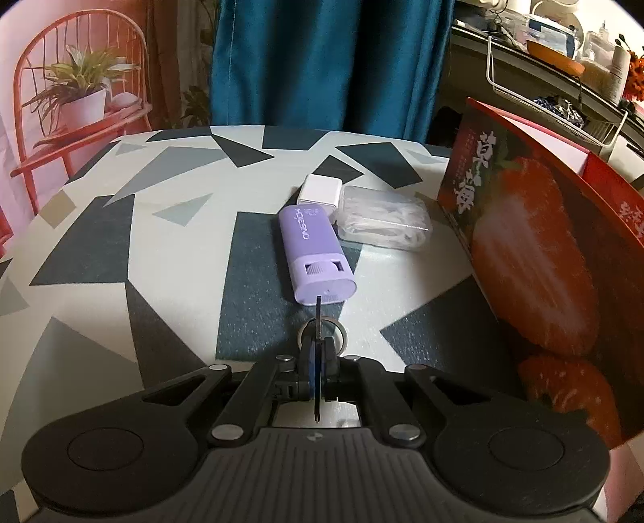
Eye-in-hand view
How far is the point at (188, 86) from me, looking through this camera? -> I'd estimate 78.8 centimeters.
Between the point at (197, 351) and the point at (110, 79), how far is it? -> roughly 84.5 centimeters
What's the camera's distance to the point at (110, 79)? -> The point at (110, 79) sits about 54.3 centimeters away.
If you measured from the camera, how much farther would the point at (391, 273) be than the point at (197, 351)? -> 6.6 centimeters behind.
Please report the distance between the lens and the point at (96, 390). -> Looks like 13.5 centimeters.
